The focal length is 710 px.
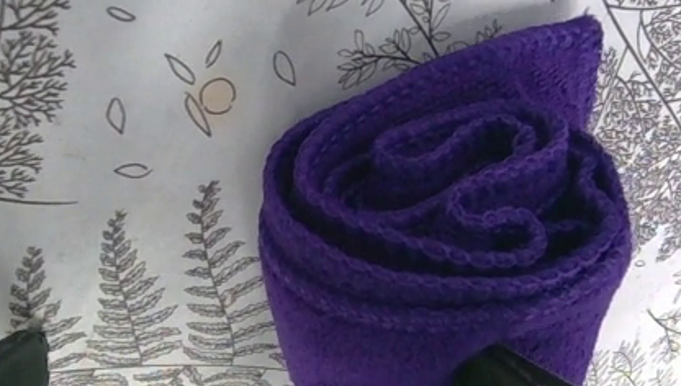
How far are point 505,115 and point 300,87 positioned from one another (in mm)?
41

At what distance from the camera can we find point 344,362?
0.14 meters

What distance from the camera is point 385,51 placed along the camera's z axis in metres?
0.15

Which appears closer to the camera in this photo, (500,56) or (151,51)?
(151,51)

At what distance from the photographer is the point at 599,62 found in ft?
0.59

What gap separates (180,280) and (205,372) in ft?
0.11

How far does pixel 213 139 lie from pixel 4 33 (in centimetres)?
4.4

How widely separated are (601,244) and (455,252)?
2.8 centimetres

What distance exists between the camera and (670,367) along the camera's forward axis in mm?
309

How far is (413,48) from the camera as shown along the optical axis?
5.91 inches

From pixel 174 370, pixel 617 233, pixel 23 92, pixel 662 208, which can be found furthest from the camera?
pixel 662 208

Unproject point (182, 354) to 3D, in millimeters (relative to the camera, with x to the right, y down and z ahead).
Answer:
(-39, 39, 165)

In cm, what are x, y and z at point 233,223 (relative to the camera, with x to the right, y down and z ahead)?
(-2.4, 0.7, 15.1)

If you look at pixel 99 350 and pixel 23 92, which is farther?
pixel 99 350

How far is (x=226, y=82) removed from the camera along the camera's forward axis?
0.435 feet

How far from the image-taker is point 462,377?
0.14 metres

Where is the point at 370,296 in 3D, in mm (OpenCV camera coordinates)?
(5, 19, 128)

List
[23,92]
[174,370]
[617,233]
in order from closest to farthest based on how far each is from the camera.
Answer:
[23,92]
[617,233]
[174,370]

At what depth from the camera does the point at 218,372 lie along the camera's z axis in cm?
17.5

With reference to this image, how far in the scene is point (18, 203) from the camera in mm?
124

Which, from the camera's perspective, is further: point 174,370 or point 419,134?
point 174,370

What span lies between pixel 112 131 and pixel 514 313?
0.262ft

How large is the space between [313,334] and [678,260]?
0.17m
